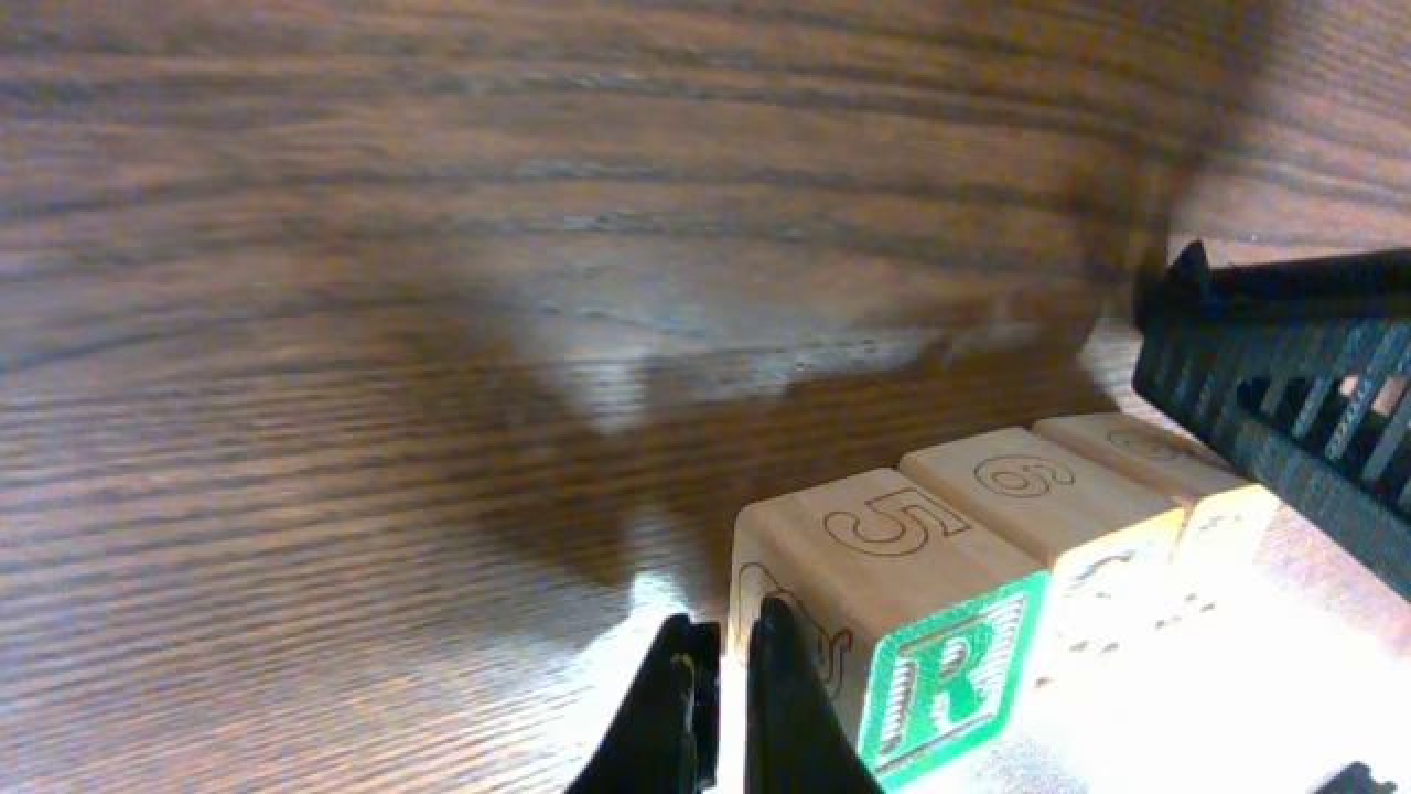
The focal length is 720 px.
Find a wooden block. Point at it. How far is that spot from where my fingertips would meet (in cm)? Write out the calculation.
Where the fingertips would meet: pixel (699, 652), depth ≈ 9.5 cm
Wooden block: pixel (913, 594), depth ≈ 8.5 cm
Forward = object depth − fingertip depth = 8.5 − 9.5 = -1.0 cm
Right of the fingertips ≈ 2.6 cm
Down from the fingertips ≈ -1.0 cm
Total distance = √(forward² + right² + down²) = √((-1.0)² + 2.6² + (-1.0)²) = 3.0 cm
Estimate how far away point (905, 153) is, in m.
0.095
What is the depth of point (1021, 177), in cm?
10.8
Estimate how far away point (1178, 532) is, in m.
0.108
